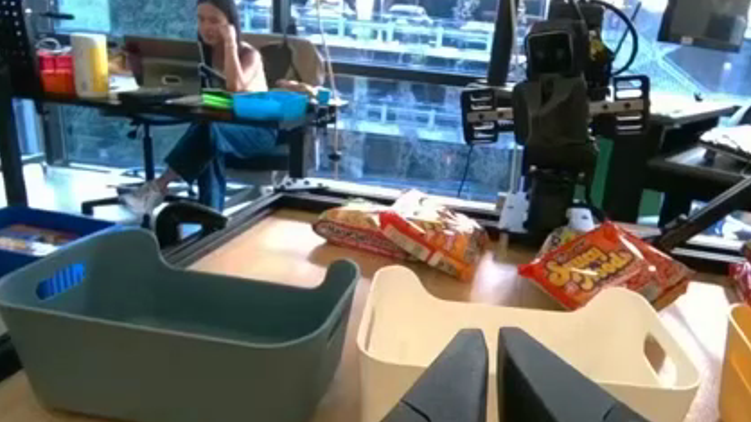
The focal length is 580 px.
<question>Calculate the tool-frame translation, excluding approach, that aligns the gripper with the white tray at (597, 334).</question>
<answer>11.2 centimeters to the right / 15.4 centimeters down</answer>
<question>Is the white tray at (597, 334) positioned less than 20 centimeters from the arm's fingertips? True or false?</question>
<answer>False</answer>
